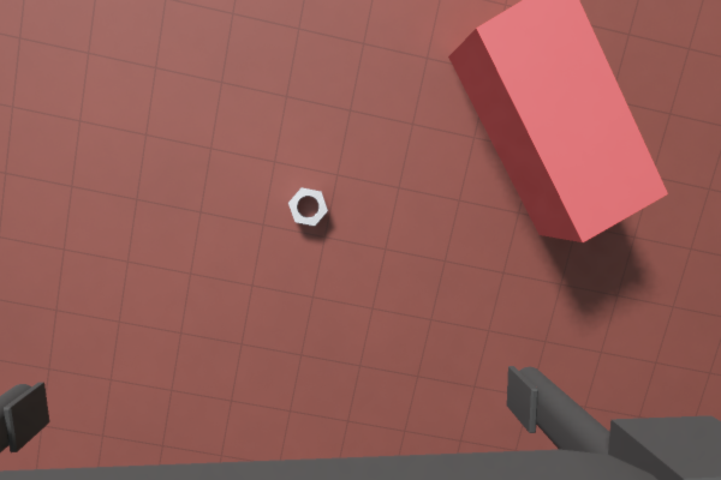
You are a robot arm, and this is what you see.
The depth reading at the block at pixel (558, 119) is 216 millimetres.
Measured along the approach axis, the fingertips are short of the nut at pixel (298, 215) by 136 millimetres.
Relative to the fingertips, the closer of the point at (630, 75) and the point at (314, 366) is the point at (314, 366).
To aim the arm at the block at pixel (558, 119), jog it 104 millimetres to the right and 72 millimetres up.
